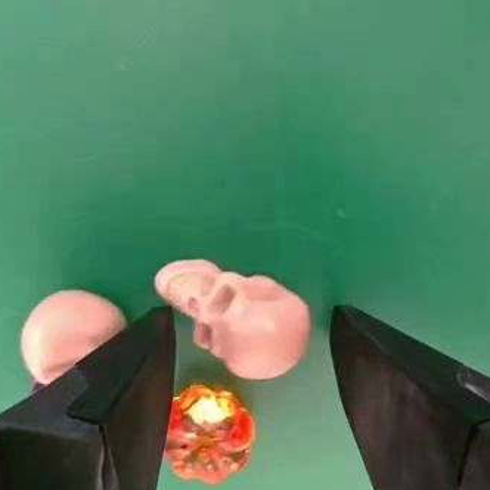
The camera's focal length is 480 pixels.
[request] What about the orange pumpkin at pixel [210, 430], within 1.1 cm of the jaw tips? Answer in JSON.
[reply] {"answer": false}
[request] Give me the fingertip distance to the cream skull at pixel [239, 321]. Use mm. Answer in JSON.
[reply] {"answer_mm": 16}
